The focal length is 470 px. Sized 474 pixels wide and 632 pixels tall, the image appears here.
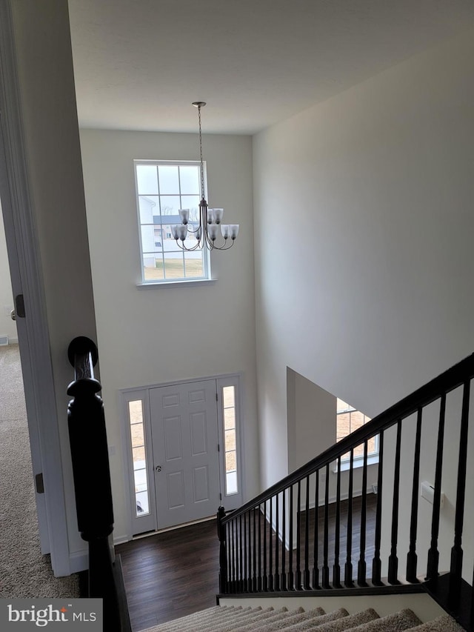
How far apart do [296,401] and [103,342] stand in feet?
8.90

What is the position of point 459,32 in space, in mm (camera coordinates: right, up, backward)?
(1382, 1757, -2896)

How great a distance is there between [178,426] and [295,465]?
1706 mm

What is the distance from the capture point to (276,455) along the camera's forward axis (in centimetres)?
632

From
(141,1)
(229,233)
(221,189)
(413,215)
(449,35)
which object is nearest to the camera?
(141,1)

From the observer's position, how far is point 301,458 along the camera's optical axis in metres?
6.63

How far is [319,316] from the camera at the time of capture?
16.1 ft

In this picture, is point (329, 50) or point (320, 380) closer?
point (329, 50)

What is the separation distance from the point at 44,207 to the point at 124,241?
4113mm

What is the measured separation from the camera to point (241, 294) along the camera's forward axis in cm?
651

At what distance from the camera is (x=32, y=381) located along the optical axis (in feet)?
6.40

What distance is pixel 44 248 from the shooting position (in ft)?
6.07

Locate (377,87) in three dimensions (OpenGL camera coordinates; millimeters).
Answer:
(1124, 1832, -3734)

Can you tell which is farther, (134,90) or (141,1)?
(134,90)

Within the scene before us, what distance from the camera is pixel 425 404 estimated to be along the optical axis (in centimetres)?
163

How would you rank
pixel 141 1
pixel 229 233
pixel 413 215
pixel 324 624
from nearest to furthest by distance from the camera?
pixel 324 624 < pixel 141 1 < pixel 413 215 < pixel 229 233

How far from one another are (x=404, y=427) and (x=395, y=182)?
6.27 feet

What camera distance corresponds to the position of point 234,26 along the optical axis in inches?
107

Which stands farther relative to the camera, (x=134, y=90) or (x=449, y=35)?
(x=134, y=90)

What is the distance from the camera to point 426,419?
11.2 feet

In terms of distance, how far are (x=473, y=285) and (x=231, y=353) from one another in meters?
3.99

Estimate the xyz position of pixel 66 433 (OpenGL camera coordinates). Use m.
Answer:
(-0.72, -0.50, -1.98)

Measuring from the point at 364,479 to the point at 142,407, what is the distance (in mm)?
4681
